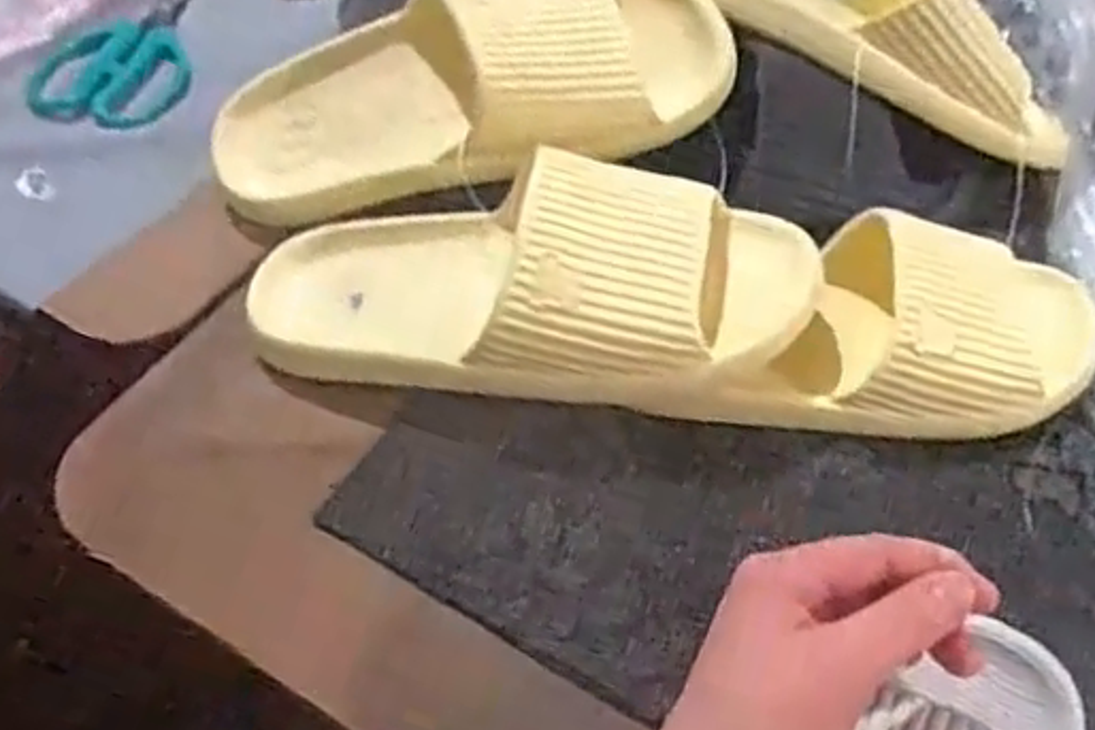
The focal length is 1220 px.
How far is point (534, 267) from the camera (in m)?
0.509
